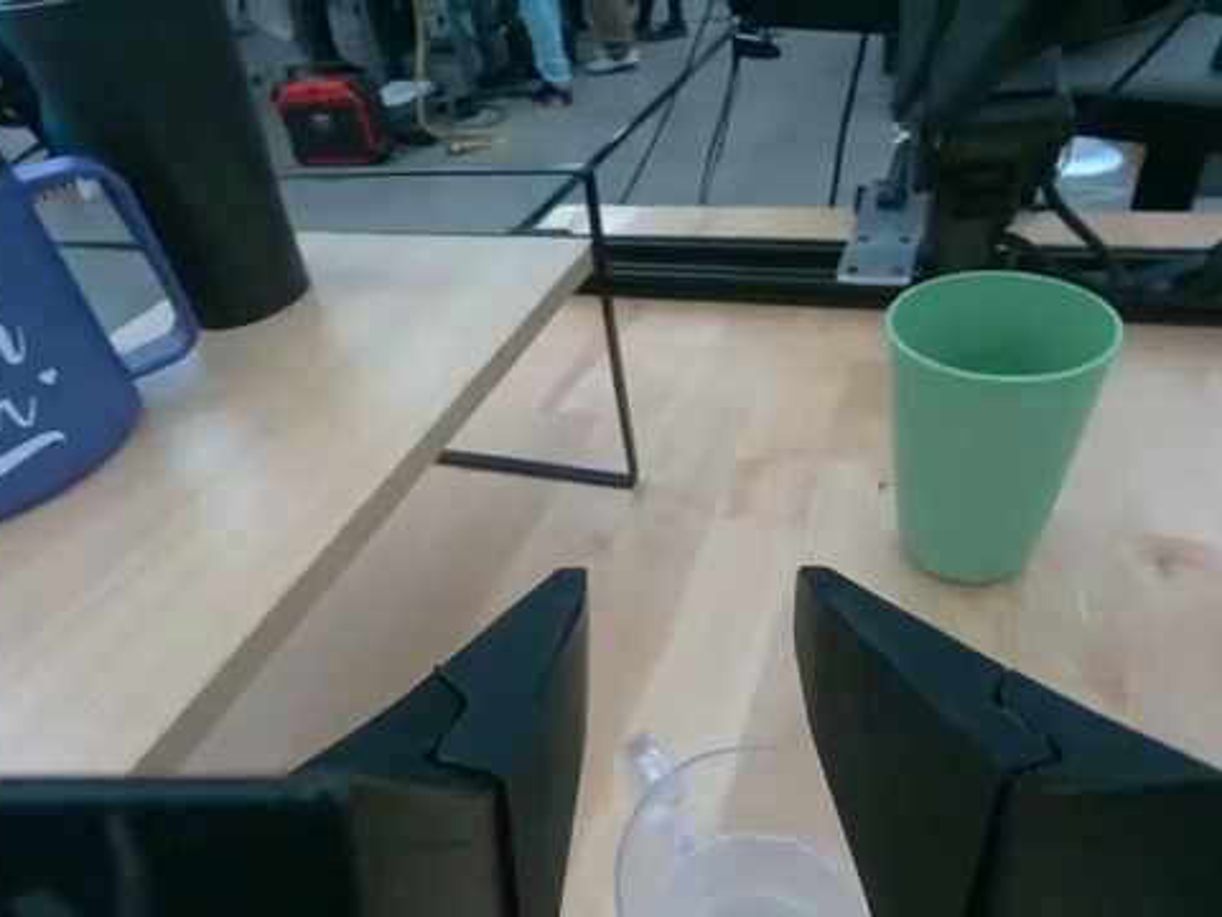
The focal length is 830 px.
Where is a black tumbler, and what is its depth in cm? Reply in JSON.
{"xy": [136, 67], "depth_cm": 29.0}
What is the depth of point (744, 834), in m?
0.300
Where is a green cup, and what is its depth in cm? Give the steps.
Pixel: (1006, 340)
Edge pixels: (1000, 273), (1019, 571)
Size in pixels = √((1019 - 1000)² + (571 - 273)²) = 299 px
True size ≈ 13.1 cm
Depth = focal length × true size / size in pixels = 830 × 13.1 / 299 = 36.4 cm
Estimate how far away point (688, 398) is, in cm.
52.9
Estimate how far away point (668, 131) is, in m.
3.602
